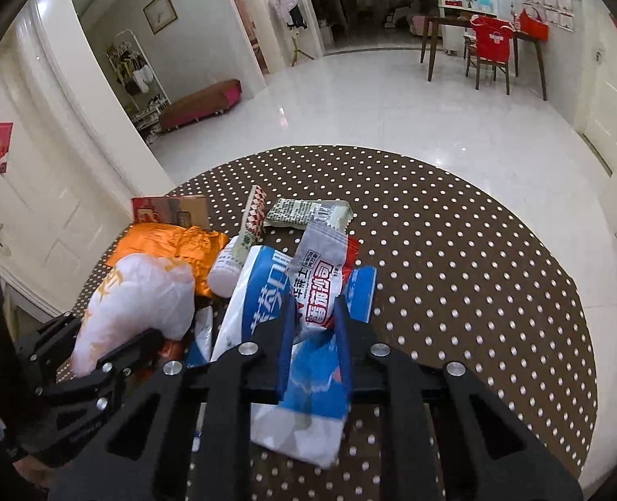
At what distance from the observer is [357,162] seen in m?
0.216

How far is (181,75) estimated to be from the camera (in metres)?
2.253

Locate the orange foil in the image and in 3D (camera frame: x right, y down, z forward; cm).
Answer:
[179, 242], at (-10.2, -0.6, 17.8)

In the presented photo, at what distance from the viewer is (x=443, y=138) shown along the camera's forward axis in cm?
126.3

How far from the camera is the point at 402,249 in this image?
155 mm

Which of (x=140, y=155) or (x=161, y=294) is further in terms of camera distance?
(x=140, y=155)

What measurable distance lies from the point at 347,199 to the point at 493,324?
0.463 ft

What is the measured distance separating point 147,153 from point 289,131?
105.7cm

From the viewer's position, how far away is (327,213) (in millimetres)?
175

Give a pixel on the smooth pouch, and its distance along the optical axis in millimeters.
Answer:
[313, 370], 110 millimeters

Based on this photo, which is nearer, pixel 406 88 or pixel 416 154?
pixel 416 154

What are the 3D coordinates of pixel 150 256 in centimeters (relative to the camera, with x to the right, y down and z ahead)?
(-10.6, 0.5, 14.3)

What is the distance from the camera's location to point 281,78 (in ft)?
9.125

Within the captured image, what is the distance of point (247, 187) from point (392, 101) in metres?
1.966

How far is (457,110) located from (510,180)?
2.773 ft

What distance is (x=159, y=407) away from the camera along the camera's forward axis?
0.168ft

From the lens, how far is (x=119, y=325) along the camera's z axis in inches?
4.43

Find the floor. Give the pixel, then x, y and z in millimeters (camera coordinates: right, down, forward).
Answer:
(373, 105), at (516, -1149, 1685)

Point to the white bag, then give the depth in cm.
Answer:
(131, 307), 12.2 cm

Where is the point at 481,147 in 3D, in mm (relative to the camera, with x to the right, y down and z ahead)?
(1044, -611, 1144)

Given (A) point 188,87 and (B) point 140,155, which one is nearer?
(B) point 140,155
